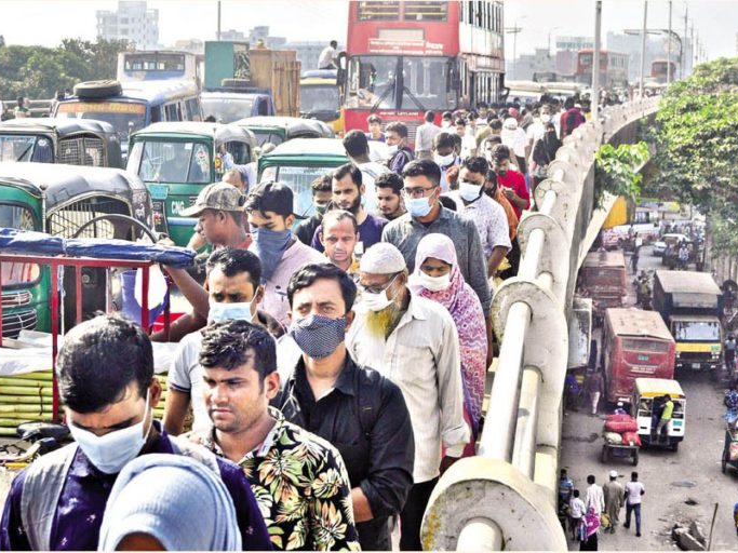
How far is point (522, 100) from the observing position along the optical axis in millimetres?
63307

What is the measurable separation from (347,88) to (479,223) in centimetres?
1945

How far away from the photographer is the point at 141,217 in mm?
12523

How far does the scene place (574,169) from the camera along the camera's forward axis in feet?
59.7

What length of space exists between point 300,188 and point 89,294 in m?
5.41

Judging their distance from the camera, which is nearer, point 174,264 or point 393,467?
point 393,467

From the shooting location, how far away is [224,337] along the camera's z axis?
3.51m

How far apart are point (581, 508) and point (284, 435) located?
98.5 feet

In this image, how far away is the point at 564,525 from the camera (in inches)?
1342

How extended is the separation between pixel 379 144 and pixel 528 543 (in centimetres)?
1115

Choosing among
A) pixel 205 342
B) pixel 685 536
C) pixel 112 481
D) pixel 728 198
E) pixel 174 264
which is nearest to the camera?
pixel 112 481

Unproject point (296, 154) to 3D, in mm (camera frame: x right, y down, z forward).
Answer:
(-760, -1277, 14148)

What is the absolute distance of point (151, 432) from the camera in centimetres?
291

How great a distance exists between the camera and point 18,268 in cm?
1006

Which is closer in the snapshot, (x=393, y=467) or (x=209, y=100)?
(x=393, y=467)

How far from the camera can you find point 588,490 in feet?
108

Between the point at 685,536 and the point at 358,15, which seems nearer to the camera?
the point at 358,15

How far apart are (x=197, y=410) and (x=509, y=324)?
232cm

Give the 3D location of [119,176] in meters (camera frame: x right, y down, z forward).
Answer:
(-2.29, -0.92, 12.36)

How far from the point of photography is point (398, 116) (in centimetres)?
2724

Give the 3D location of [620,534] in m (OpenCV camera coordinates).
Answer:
(7.35, 7.52, 39.43)

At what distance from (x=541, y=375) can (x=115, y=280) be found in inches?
125

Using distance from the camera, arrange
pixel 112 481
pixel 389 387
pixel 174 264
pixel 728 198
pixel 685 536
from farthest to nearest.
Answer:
pixel 728 198 > pixel 685 536 > pixel 174 264 > pixel 389 387 > pixel 112 481
